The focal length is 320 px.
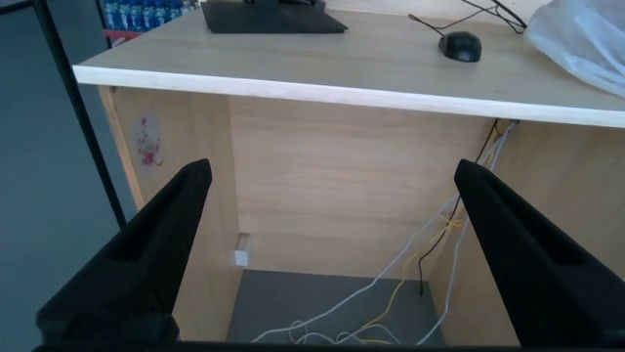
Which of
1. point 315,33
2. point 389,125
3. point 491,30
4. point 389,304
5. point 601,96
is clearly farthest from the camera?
point 389,304

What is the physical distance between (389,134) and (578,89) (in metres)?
0.464

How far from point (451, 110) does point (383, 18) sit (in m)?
0.349

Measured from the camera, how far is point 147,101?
0.391 m

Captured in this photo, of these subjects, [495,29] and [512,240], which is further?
[495,29]

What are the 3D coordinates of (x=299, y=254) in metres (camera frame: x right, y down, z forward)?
(-0.045, 0.254, 1.114)

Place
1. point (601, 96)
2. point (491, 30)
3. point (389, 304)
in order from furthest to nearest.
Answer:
point (389, 304) → point (491, 30) → point (601, 96)

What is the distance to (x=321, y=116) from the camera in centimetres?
77.6

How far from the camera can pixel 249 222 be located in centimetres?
100.8

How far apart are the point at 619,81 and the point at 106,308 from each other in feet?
1.630

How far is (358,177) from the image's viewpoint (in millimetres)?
896

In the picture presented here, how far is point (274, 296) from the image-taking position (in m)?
1.100

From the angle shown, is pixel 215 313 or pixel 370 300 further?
pixel 370 300

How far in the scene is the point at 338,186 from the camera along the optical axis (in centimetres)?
91.4

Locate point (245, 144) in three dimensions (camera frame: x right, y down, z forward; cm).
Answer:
(-17.1, -9.6, 82.0)

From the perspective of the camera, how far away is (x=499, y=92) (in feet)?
1.099

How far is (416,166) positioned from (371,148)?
143 mm

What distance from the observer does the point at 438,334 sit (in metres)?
1.049

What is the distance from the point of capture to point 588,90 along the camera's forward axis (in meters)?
0.357

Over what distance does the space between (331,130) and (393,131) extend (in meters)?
0.155

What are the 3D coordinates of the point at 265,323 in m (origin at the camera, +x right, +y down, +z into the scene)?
(-0.154, 0.462, 1.041)

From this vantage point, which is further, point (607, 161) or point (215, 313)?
point (215, 313)

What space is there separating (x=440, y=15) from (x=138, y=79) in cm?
61.8
